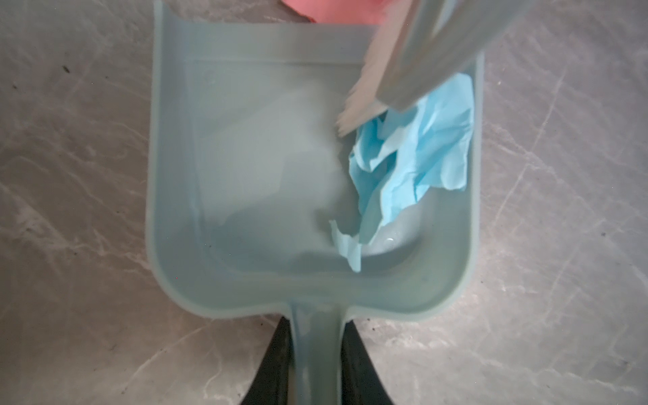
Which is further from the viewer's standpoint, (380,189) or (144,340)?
(144,340)

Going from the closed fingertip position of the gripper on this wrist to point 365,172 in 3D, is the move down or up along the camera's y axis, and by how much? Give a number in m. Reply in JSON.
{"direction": "up", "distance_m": 0.061}

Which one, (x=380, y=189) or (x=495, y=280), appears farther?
(x=495, y=280)

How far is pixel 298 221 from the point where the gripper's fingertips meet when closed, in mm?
43

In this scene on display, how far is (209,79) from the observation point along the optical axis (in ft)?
0.327

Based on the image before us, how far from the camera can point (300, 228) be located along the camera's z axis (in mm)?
104

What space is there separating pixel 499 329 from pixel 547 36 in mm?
131

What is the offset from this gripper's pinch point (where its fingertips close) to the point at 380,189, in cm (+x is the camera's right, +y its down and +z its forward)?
(2.5, -5.4, -0.8)

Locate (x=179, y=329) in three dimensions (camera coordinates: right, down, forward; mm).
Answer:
(-66, 59, 109)

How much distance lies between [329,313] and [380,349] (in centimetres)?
5.2

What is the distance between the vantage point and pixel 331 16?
0.099 metres

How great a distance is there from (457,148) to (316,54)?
0.226 feet

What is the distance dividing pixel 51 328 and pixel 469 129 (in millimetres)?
201

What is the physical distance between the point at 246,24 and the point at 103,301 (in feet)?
0.450

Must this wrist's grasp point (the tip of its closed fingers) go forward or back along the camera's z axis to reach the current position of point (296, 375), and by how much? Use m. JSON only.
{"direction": "back", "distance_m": 0.018}

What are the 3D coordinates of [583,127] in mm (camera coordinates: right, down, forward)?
(126, -31, 107)

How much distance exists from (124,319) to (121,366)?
0.073 feet

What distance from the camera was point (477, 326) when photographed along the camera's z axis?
0.370ft

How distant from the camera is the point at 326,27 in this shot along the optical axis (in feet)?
0.327

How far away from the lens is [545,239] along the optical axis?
0.362 feet

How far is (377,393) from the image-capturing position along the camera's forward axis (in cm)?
6.2

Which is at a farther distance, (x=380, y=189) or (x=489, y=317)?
(x=489, y=317)

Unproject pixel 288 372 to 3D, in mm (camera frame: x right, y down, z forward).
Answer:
(-10, 57, 80)

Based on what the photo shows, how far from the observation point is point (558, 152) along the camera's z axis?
4.22 inches

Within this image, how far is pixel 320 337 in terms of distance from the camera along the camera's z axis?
7.9 centimetres
